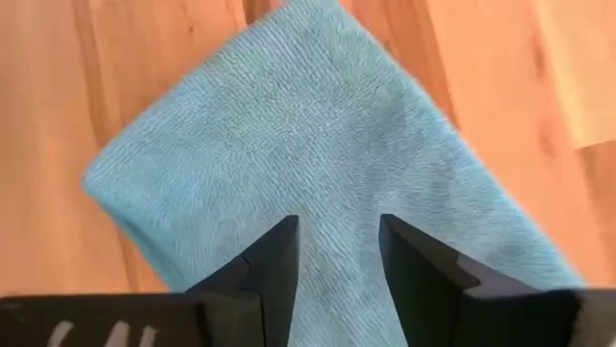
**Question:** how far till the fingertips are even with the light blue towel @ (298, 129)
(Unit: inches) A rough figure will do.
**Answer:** Around 2 in forward.

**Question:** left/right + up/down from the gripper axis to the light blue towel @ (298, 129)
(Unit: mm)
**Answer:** Move the gripper 17 mm left and 24 mm up.

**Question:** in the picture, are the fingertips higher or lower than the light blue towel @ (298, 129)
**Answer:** In the picture, the fingertips appear lower than the light blue towel @ (298, 129).

